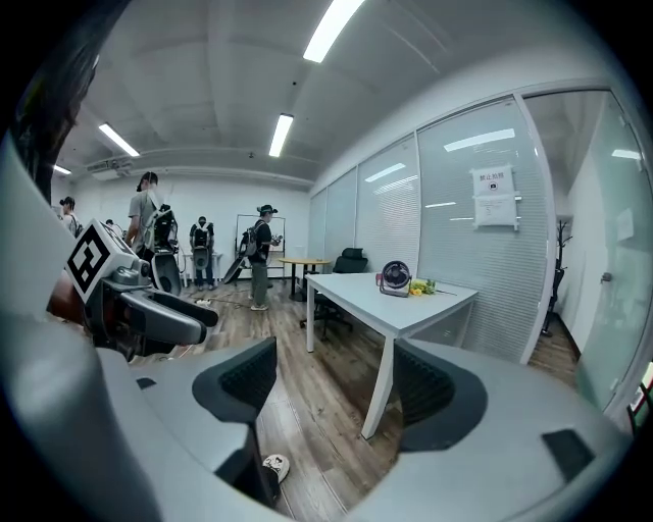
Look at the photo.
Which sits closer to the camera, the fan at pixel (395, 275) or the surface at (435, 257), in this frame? the fan at pixel (395, 275)
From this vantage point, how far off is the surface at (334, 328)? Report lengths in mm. 1914 millimetres
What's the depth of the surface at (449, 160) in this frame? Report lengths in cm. 105.7 centimetres
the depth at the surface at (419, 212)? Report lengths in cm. 139.4 centimetres
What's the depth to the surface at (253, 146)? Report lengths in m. 3.140 metres
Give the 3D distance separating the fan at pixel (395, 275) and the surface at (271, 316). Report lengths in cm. 190.4 centimetres
